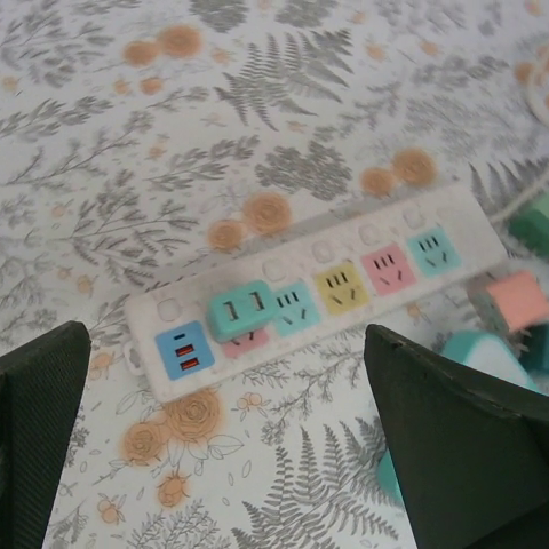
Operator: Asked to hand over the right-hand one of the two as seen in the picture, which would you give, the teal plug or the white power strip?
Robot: the white power strip
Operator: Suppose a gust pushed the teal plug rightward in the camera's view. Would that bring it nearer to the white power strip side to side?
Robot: yes
